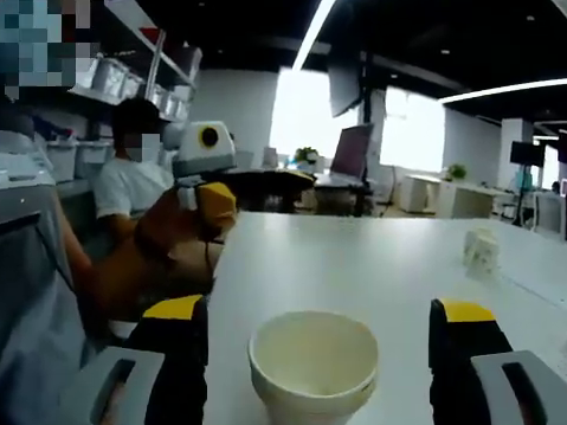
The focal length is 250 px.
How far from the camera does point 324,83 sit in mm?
4569

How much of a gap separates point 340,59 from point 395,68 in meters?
3.722

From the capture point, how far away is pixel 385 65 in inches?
142.43

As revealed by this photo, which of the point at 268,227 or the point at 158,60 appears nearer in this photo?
the point at 268,227

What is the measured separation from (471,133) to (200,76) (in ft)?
21.600

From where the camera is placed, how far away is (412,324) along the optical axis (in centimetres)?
28.5

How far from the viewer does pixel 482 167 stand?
4956 millimetres

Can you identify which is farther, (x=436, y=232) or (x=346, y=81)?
(x=346, y=81)

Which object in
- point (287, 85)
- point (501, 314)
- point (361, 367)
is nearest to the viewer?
point (361, 367)

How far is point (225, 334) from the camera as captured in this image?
0.269 metres

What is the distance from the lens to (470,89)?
3.548 metres

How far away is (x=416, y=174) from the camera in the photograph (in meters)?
5.077

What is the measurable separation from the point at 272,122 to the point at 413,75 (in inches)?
114.99

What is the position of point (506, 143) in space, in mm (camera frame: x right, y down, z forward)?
(5559, -1611, 4283)

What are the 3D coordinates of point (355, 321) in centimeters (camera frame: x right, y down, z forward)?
(4.3, 6.9, 14.1)

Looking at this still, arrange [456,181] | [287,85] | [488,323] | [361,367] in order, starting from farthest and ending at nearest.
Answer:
1. [287,85]
2. [456,181]
3. [361,367]
4. [488,323]

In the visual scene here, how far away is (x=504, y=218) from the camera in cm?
346.1

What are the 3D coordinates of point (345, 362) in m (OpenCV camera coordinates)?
(0.035, 0.095, 0.133)

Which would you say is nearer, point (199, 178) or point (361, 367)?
point (361, 367)

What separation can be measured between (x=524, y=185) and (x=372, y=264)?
4.047 meters

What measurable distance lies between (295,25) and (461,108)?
461.7 centimetres

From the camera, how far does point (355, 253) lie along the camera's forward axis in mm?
539

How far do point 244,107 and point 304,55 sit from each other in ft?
5.510
